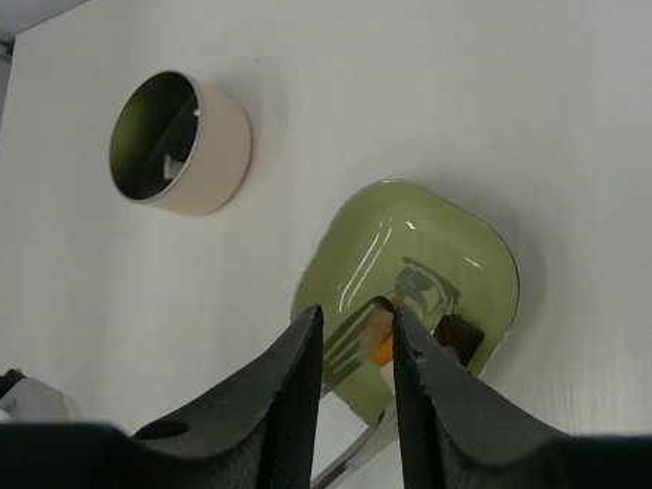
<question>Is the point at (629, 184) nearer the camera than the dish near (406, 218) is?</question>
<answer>yes</answer>
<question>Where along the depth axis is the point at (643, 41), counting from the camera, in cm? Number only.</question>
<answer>33.3</answer>
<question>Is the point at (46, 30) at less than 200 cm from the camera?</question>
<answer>yes</answer>
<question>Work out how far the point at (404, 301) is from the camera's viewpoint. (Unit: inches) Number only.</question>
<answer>15.4</answer>
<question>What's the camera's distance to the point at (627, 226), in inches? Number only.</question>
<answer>12.6</answer>
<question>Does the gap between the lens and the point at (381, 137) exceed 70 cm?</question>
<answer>no</answer>
